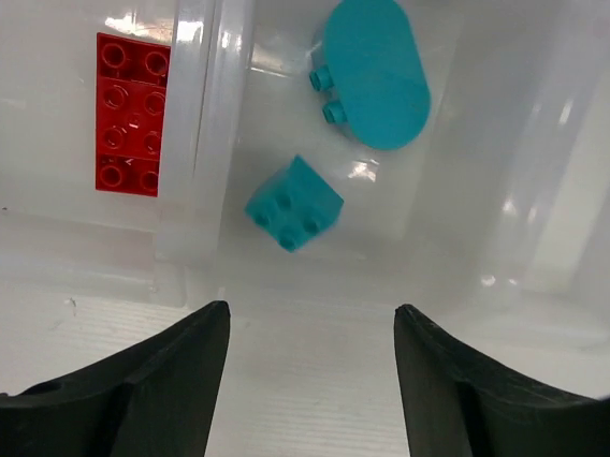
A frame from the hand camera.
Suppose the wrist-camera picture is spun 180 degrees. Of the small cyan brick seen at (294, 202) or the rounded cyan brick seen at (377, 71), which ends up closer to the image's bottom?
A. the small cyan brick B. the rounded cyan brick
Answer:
B
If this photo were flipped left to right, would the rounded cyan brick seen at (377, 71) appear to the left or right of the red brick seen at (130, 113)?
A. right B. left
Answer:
B
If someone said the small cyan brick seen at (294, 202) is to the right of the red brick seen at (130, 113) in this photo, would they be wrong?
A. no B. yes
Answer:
A
